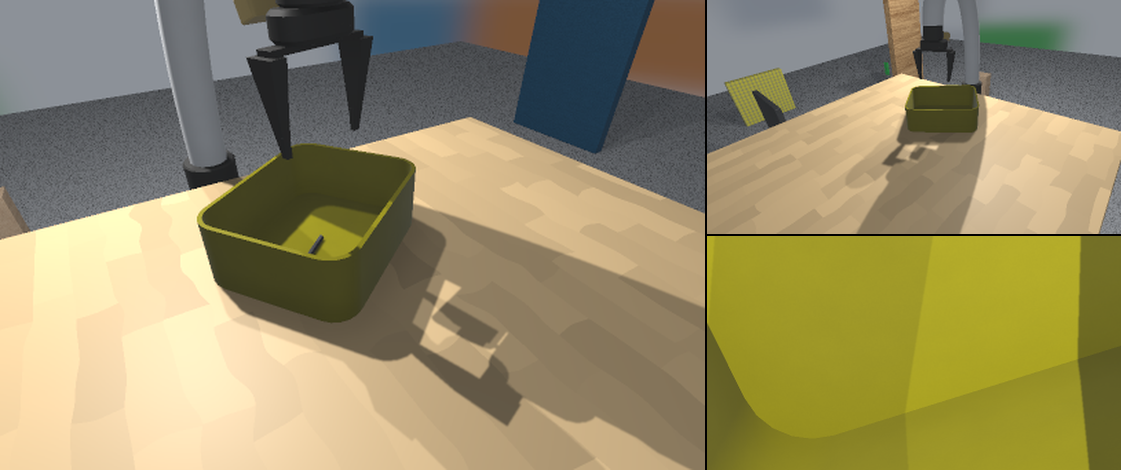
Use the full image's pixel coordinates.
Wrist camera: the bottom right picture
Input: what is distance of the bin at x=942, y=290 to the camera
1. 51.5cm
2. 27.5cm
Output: 2
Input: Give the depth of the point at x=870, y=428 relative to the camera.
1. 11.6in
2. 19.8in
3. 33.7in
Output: 1
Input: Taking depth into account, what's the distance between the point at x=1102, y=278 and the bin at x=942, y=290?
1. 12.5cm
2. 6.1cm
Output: 2
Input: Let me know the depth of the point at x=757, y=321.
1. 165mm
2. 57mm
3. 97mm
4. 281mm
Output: 4
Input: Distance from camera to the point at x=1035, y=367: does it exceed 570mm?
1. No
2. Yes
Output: 1
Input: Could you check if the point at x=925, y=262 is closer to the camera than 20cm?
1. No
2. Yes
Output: 1
